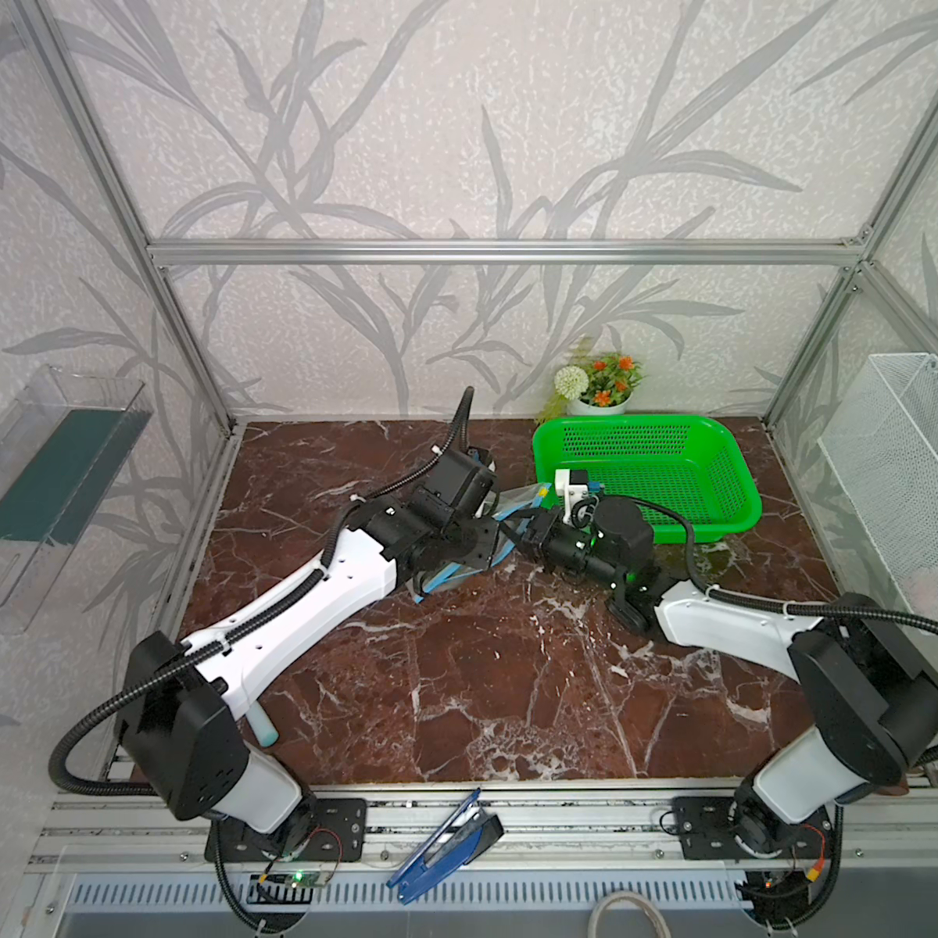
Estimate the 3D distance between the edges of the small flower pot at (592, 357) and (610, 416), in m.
0.118
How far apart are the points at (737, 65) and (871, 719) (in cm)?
81.4
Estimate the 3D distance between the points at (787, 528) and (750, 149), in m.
0.643
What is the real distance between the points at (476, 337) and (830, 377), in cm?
67.8
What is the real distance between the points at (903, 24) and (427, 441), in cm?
94.8
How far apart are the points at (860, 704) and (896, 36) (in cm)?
84.9
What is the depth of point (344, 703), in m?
0.858
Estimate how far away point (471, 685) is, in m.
0.876
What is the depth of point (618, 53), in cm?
76.8
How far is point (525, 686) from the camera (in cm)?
87.7
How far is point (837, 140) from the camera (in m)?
0.848
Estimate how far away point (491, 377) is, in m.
1.200
